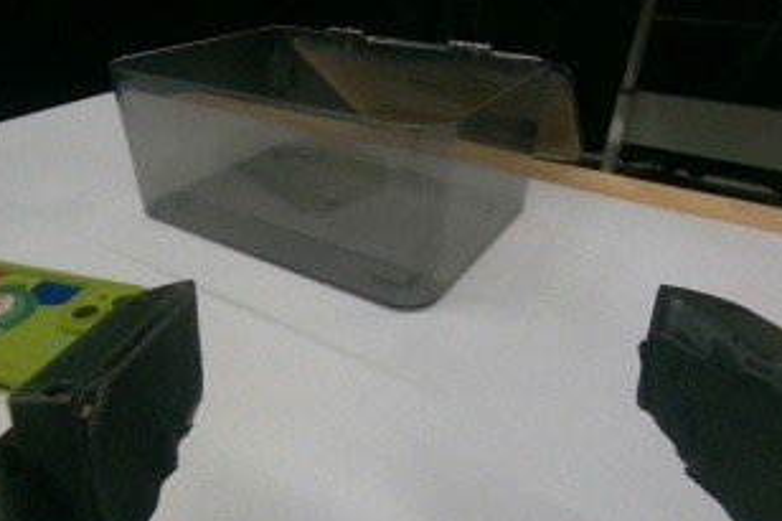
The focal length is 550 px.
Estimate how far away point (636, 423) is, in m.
0.224
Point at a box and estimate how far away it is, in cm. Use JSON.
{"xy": [308, 130], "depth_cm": 26.2}
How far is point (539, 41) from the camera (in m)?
1.658
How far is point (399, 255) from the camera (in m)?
0.268
